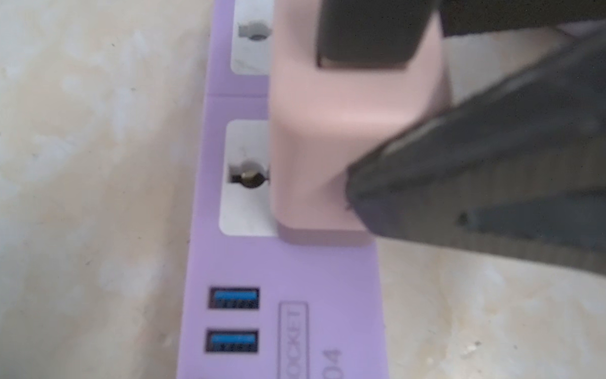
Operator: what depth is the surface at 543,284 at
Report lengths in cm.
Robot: It's roughly 12.1 cm from the lens.
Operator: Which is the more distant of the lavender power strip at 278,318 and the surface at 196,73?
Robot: Probably the surface at 196,73.
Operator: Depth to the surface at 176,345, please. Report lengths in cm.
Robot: Maybe 9.5 cm.
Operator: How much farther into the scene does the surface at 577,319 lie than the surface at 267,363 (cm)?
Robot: My estimate is 4.6 cm.
